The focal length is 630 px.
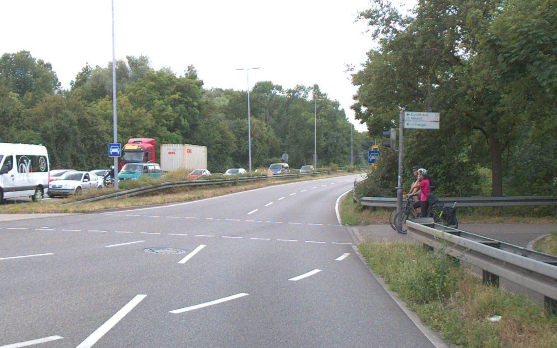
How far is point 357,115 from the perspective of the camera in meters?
43.4

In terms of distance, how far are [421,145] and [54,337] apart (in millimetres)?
19254

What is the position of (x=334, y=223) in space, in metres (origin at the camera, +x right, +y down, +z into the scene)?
(1.94, 1.62, 22.14)

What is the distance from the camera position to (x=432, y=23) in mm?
21739

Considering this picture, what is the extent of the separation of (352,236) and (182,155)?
141 ft

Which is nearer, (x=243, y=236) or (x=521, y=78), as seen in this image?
(x=521, y=78)

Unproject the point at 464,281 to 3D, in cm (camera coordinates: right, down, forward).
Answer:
(254, 140, 883)

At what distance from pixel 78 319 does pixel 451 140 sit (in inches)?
783

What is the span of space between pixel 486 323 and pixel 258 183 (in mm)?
47654

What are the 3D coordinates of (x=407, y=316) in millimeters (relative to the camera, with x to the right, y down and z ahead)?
(1457, 1543, 7289)

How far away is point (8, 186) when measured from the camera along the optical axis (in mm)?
27142

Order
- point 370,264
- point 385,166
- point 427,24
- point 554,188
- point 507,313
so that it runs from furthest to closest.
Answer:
1. point 385,166
2. point 554,188
3. point 427,24
4. point 370,264
5. point 507,313

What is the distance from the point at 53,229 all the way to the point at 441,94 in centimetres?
1344

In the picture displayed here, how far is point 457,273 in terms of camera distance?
934cm

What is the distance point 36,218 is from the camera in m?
19.5

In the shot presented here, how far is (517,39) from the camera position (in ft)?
46.8

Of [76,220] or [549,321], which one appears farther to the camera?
[76,220]

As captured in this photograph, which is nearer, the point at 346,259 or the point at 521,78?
the point at 346,259

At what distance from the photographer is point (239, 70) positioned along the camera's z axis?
5876 cm

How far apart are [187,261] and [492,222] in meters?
12.8

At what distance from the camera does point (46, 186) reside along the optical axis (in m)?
30.5

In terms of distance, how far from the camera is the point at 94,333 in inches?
236

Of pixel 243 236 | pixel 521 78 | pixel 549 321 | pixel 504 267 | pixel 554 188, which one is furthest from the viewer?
pixel 554 188
